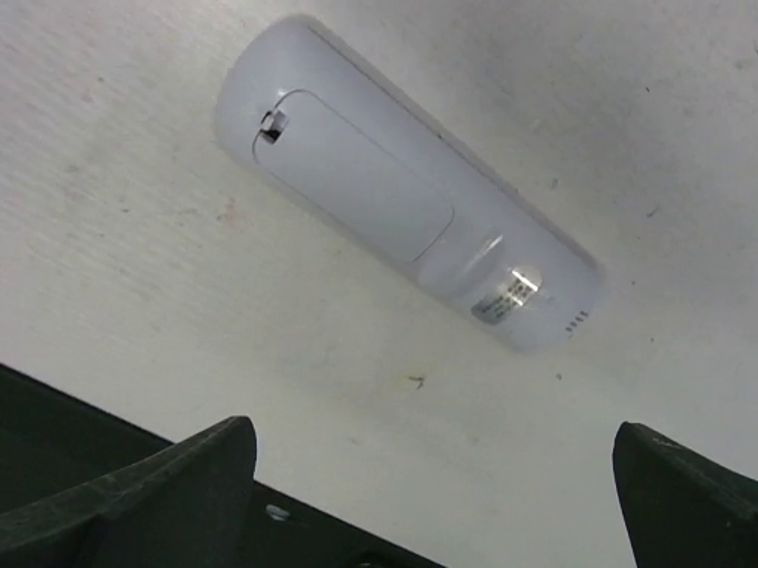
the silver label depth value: 204 mm
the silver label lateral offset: right by 30 mm
